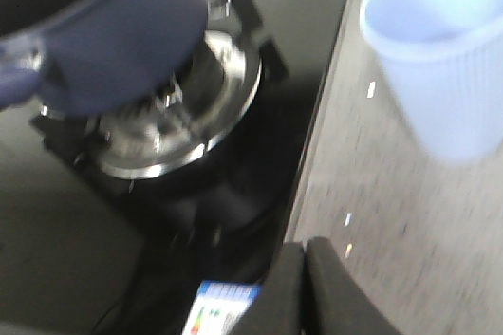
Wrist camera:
How far must I translate sideways so my jaws align with the pot near (96, 16) (millimeters)? Use signs: + is right.
Answer: -131
Robot self-check: advance 280 mm in gripper direction; still short of the pot near (96, 16)? (yes/no)
Answer: no
